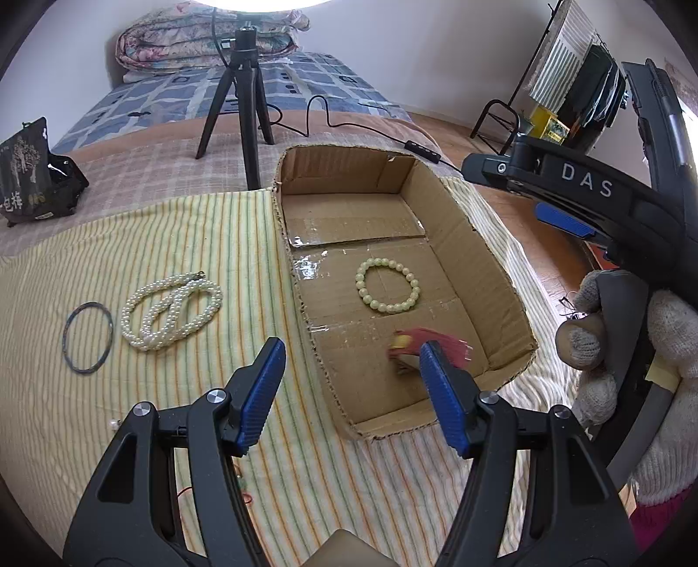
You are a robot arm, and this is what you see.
front-most of pixel x=289, y=474, pixel x=249, y=189 = pixel x=289, y=474
pixel x=477, y=137 distance from lens = 1689 mm
estimated depth of pixel x=226, y=330 = 191 mm
depth to pixel x=225, y=158 = 319 mm
